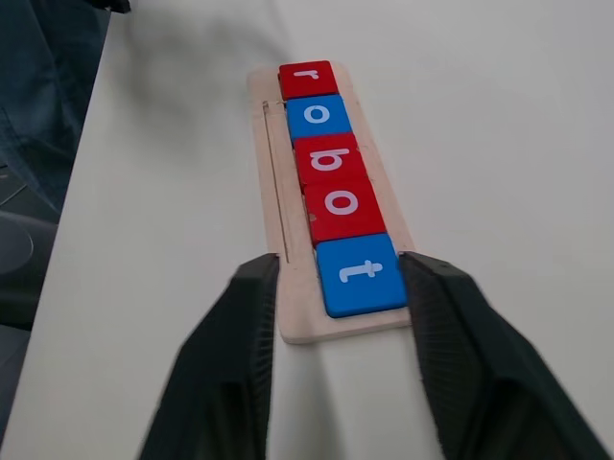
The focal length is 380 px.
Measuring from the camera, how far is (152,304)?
0.158 m

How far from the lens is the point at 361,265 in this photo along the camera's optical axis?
0.488 ft

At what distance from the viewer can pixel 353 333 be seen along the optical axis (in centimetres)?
14.3

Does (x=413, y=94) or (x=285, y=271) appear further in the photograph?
(x=413, y=94)

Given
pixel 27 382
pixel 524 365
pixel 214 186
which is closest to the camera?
pixel 524 365

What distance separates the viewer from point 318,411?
13.0 centimetres

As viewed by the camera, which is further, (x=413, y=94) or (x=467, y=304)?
(x=413, y=94)

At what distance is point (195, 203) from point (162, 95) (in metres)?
0.092

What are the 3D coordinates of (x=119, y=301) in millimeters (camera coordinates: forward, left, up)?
(158, 76, -30)

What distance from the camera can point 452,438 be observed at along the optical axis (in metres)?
0.070

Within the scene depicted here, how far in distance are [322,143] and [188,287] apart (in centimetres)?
9.4

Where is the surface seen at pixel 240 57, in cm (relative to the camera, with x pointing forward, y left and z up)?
(25.3, 4.1, 11.6)

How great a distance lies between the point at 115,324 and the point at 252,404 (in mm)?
114

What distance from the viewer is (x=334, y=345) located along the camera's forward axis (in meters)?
0.142

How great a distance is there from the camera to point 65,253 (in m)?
0.170

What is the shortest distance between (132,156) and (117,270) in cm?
7.1

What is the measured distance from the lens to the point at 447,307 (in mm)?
71

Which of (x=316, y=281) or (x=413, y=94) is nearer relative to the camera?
(x=316, y=281)

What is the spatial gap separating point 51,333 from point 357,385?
0.398 ft

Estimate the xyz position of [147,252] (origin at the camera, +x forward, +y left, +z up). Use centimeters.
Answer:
(17.2, 7.0, -1.0)

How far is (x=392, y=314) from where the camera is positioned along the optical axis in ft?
0.466

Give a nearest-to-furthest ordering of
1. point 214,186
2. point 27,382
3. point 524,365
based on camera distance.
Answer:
point 524,365
point 27,382
point 214,186

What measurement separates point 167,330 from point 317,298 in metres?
0.061
